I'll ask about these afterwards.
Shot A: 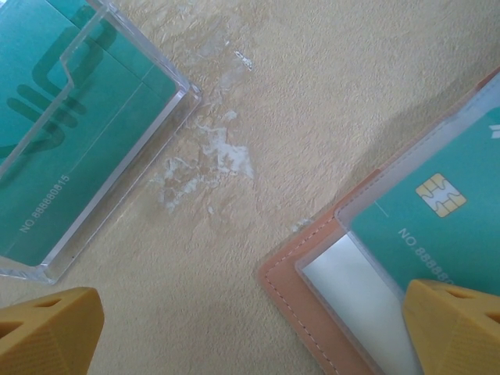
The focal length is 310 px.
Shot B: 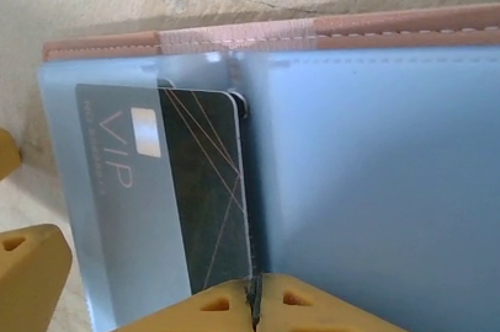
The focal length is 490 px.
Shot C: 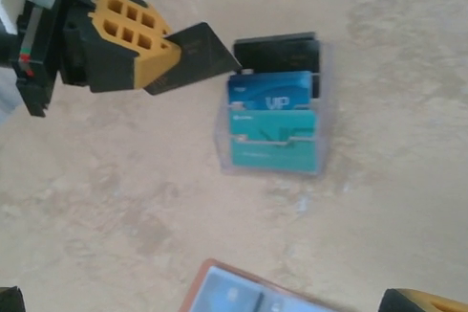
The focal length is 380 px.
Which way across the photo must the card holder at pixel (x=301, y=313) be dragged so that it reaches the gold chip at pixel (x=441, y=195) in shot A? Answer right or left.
Right
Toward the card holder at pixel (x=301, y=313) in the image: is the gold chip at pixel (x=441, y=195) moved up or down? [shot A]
Down
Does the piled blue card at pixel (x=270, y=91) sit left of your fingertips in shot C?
No
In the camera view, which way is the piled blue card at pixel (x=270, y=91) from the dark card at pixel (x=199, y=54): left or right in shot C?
Right
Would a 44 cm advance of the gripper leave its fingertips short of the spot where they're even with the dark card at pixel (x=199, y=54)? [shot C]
No
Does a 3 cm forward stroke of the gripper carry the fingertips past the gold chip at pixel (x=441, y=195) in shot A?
Yes
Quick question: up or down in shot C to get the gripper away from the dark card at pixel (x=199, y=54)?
Down
